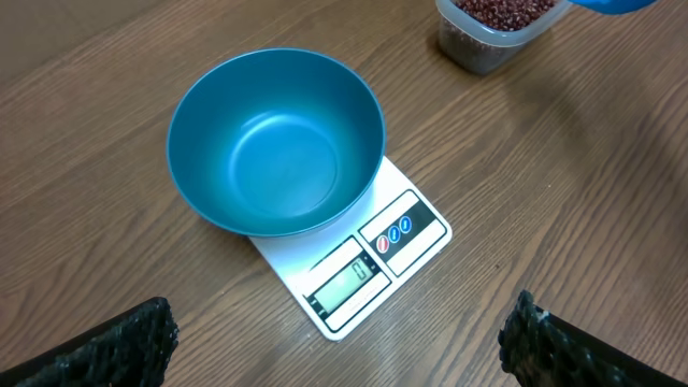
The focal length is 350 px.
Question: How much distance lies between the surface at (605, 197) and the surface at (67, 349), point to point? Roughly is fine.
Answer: 0.44 m

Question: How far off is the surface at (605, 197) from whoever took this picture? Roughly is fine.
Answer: 0.36 m

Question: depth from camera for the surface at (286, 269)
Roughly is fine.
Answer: 0.31 m

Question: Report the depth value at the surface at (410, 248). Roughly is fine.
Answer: 0.32 m

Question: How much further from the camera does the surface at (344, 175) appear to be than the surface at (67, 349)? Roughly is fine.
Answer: 0.26 m

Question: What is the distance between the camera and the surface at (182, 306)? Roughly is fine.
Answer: 0.31 m

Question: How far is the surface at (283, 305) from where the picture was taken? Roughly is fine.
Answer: 0.31 m

